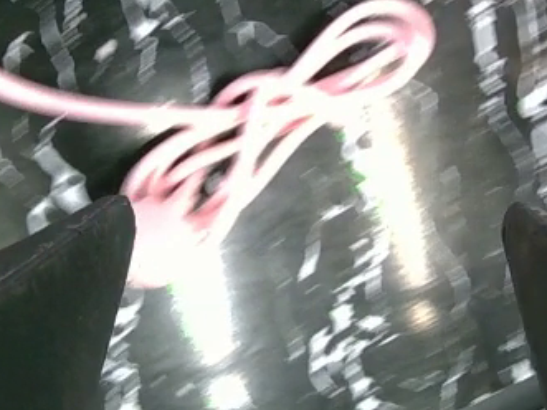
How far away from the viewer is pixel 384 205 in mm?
372

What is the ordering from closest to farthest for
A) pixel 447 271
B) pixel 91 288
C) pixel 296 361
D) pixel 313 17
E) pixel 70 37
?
pixel 91 288 < pixel 70 37 < pixel 313 17 < pixel 296 361 < pixel 447 271

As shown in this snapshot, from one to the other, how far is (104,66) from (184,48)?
0.039m

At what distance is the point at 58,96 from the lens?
300 mm

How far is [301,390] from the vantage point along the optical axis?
0.370 metres

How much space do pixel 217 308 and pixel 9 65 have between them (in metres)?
0.156

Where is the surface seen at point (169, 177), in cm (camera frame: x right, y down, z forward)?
(-4.9, -1.4, 31.2)

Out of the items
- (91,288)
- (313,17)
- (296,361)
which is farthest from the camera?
(296,361)

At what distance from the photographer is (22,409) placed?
10.3cm

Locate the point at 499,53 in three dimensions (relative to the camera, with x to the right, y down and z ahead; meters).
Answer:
(0.142, -0.094, 0.386)

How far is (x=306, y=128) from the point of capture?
31.8 cm

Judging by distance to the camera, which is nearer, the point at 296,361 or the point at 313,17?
the point at 313,17

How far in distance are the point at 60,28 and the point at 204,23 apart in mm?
68

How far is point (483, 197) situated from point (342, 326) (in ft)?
0.390

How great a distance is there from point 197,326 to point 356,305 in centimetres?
9.2

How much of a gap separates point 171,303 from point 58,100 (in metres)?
0.114

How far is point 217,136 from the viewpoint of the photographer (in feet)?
1.058

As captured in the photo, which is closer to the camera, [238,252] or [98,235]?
[98,235]

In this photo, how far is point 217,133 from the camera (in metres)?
0.319

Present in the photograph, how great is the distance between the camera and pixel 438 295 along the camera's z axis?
394 mm

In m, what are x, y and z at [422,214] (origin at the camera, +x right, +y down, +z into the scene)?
(0.089, 0.005, 0.382)

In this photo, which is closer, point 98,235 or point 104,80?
point 98,235

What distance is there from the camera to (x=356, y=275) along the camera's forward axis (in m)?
0.372
